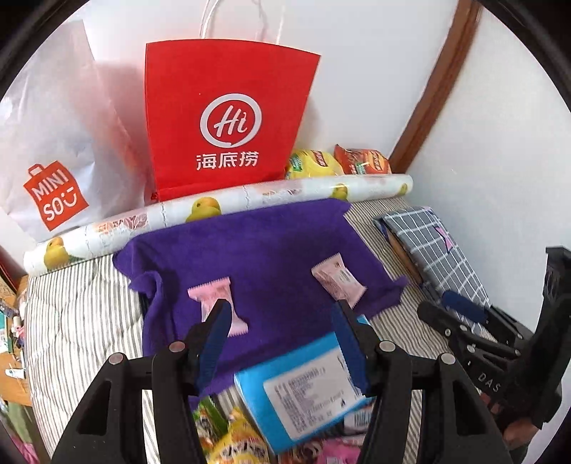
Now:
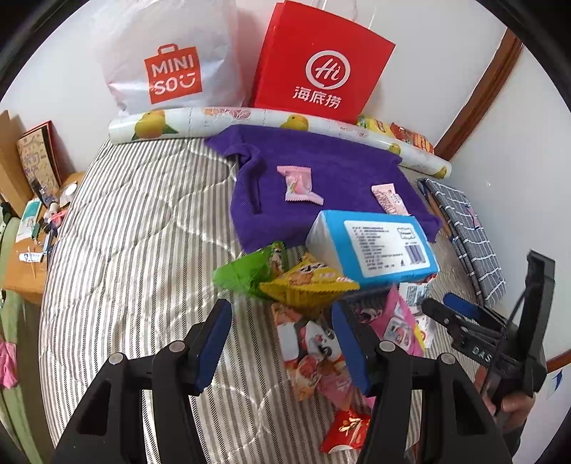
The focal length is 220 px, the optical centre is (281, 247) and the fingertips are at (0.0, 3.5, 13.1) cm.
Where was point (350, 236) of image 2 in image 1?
[272, 401]
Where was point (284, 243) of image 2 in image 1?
[213, 396]
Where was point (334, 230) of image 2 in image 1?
[250, 402]
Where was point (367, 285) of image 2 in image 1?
[299, 443]
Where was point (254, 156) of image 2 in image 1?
[158, 288]
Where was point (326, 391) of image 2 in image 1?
out of view
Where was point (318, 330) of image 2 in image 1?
out of view
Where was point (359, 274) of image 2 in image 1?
[287, 440]
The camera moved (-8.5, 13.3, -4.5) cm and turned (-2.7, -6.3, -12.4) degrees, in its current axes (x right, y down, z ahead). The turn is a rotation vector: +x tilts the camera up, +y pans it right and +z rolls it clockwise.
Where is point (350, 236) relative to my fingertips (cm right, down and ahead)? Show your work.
In image 1: (272, 401)
Lens distortion: too large to triangulate
Estimated depth ≈ 20.6 cm
Right of the camera ≈ 6.7 cm
Down from the camera ≈ -1.1 cm
From the fingertips = (right, down, depth) - fingertips = (6.7, -1.1, 20.6) - (0.0, 3.5, 13.1) = (6.7, -4.6, 7.5) cm
If I closed now, would that point be between the fingertips? no
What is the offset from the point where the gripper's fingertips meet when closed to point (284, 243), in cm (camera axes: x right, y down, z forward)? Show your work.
In image 1: (213, 396)
Lens distortion: too large to triangulate
Estimated depth ≈ 24.4 cm
Right of the camera = (x - centre x) * depth / focal length = (284 - 281) * 24.4 / 220 = 0.3 cm
Down from the camera = (y - centre y) * depth / focal length = (243 - 247) * 24.4 / 220 = -0.4 cm
From the fingertips = (right, down, depth) - fingertips = (0.3, -0.4, 24.4) - (0.0, 3.5, 13.1) = (0.3, -3.9, 11.3) cm
If I closed now, would that point be between the fingertips? no
